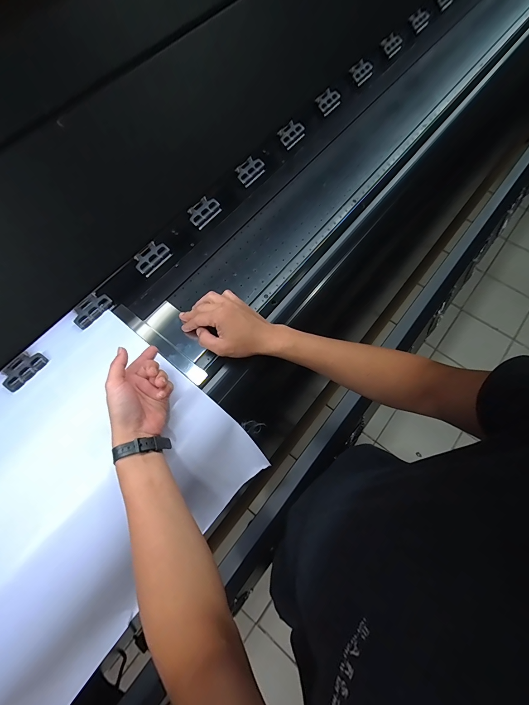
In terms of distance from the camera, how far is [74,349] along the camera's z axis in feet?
1.702

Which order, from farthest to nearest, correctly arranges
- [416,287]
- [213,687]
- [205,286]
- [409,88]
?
[416,287], [409,88], [205,286], [213,687]

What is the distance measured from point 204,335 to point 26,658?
1.726 ft

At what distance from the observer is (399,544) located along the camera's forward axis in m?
0.350

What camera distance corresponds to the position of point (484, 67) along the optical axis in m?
0.682

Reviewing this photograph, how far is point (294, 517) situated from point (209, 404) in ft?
0.839

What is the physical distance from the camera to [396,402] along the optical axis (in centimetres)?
44.6

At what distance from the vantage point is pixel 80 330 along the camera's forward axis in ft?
1.710

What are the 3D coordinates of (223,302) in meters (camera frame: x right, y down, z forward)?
(-0.064, -0.077, 0.475)

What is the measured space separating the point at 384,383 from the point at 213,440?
27.3cm

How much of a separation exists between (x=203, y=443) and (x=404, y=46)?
1.095 metres

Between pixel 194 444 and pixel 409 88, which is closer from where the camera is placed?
pixel 194 444

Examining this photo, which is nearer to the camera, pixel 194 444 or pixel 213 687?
pixel 213 687

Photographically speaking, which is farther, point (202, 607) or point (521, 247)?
point (521, 247)

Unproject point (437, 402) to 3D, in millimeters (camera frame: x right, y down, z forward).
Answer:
(233, 67, 413)

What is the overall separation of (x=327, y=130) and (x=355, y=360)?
1.849ft

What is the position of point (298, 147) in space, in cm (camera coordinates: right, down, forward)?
(7.8, -47.0, 70.1)

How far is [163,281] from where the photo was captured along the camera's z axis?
1.841 feet

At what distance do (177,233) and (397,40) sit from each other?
0.795 meters

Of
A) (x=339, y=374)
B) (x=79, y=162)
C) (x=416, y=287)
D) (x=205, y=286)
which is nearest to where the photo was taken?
(x=339, y=374)

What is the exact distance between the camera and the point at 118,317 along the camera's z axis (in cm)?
53.4

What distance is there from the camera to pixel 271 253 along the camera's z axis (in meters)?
0.581

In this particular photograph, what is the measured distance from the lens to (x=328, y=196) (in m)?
0.624
